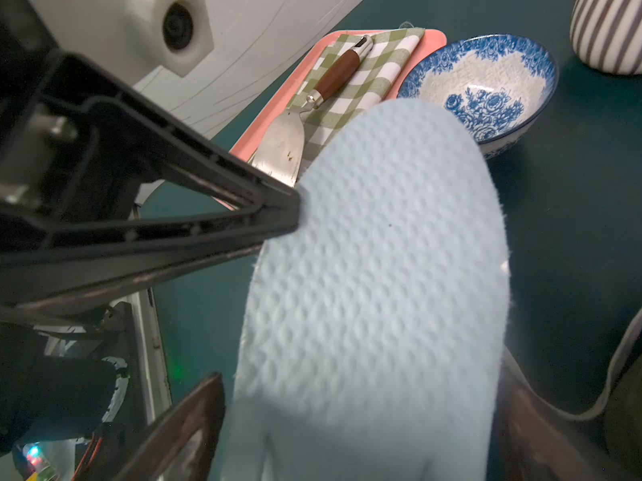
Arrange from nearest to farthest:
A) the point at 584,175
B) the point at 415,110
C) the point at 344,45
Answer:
the point at 415,110, the point at 584,175, the point at 344,45

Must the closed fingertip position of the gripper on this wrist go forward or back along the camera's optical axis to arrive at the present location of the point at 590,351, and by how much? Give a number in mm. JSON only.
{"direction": "forward", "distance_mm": 55}

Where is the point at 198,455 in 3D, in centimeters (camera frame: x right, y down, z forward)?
(-3.7, 6.2, 8.8)

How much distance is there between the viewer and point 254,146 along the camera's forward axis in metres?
0.413

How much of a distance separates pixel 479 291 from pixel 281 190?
6.9 cm

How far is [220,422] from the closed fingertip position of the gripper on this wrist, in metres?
0.048

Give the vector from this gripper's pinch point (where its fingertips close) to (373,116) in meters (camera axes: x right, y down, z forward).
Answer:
(0.009, -0.093, 0.004)

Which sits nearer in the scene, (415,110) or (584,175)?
(415,110)

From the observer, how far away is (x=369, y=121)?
9.9 centimetres

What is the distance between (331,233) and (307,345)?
0.034 metres

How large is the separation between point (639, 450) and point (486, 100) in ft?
0.851

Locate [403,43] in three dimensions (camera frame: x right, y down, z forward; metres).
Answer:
(0.110, -0.244, 0.345)

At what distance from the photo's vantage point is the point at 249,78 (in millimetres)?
499

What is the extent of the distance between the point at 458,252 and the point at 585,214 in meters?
0.186

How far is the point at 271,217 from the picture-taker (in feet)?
0.294

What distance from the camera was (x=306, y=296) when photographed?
8.5 cm

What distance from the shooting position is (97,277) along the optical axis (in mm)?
82

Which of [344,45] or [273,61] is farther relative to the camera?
[273,61]

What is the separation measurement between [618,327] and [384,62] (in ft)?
1.145

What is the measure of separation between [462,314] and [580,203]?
19.7cm

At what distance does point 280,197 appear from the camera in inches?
3.61

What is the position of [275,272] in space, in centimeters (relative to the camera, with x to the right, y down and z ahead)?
(-1.4, 0.9, 8.8)

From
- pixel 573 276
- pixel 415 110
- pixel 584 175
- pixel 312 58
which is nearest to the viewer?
pixel 415 110

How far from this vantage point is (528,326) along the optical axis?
170 mm

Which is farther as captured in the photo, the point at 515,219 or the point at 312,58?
the point at 312,58

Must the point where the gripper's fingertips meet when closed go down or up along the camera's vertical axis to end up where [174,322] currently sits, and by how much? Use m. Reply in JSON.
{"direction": "down", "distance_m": 0.035}

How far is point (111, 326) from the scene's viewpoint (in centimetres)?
33.5
